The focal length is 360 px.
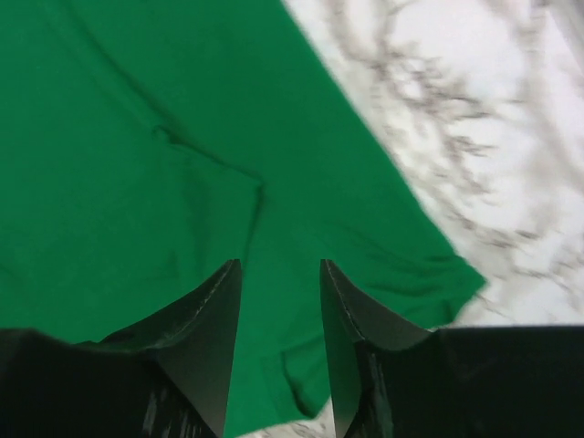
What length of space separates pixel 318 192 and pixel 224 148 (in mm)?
74

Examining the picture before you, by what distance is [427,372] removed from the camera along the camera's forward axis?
0.038 meters

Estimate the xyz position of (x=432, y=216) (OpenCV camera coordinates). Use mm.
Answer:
(103, -3, 268)

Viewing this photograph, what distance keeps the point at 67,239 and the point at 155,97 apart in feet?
0.404

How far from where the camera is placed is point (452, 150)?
25.9cm

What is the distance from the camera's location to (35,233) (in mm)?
260

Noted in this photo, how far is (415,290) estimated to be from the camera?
265 mm

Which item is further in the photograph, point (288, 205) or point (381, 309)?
point (288, 205)

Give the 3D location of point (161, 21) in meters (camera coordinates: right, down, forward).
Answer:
(-0.088, -0.131, 0.233)

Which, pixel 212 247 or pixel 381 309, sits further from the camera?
pixel 212 247

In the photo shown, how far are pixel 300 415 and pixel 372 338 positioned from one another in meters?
0.262

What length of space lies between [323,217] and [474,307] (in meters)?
0.145

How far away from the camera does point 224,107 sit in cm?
24.6

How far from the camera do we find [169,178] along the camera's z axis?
10.01 inches

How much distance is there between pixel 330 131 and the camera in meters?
0.251

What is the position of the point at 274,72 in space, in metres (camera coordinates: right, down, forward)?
(-0.014, -0.101, 0.242)

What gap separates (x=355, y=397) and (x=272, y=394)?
0.839ft

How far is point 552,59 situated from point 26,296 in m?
0.421

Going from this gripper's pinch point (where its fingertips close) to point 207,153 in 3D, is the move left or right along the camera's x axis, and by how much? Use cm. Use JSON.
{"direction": "left", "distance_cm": 5.5}

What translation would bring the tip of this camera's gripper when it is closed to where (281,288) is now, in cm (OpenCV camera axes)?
(-0.4, 3.2, 12.4)

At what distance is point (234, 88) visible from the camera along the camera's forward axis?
244 millimetres

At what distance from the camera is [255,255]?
268 mm

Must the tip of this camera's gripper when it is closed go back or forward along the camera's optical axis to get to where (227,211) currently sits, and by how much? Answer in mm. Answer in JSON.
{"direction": "forward", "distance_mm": 112}

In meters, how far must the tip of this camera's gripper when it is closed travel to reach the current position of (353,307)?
0.060

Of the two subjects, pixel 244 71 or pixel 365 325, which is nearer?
pixel 365 325
